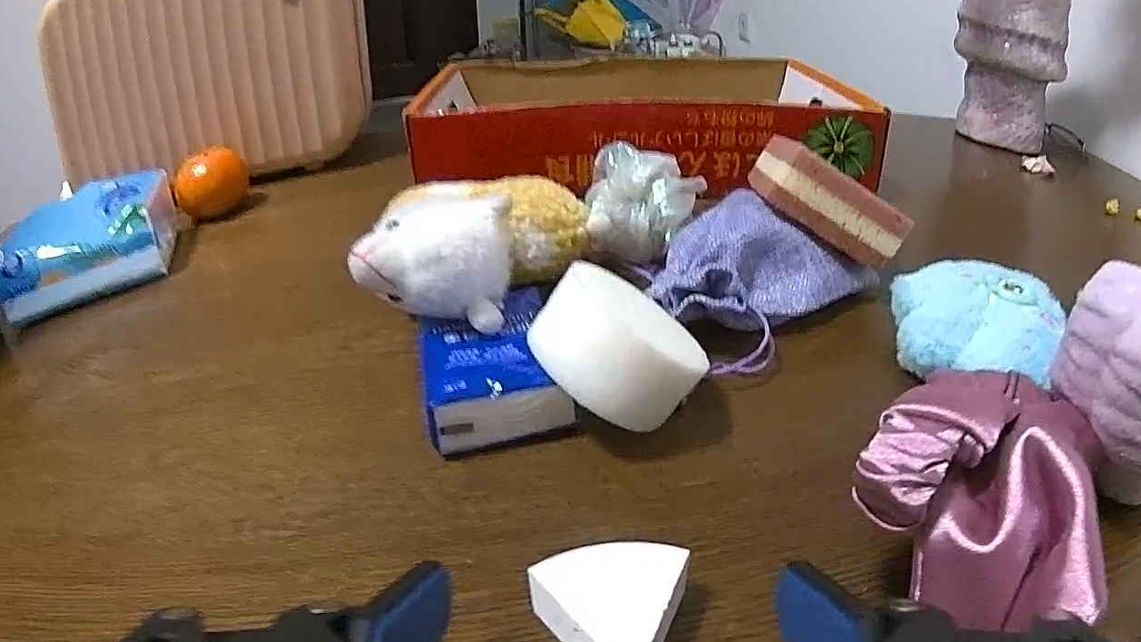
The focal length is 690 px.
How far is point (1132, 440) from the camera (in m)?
0.17
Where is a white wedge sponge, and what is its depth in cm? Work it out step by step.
Location: (611, 599)
Edges: (528, 575), (666, 635)
Apparent span = sqrt((666 - 528)**2 + (635 - 575)**2) = 150 px
True span ~ 3.9 cm
Depth = focal length * true span / apparent span = 690 * 3.9 / 150 = 17.9 cm
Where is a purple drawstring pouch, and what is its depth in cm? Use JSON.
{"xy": [768, 289], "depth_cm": 30.9}
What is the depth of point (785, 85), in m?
0.60
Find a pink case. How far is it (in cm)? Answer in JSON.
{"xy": [231, 30], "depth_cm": 43.6}
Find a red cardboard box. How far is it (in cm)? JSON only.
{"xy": [484, 121], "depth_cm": 40.1}
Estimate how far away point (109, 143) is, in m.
0.45
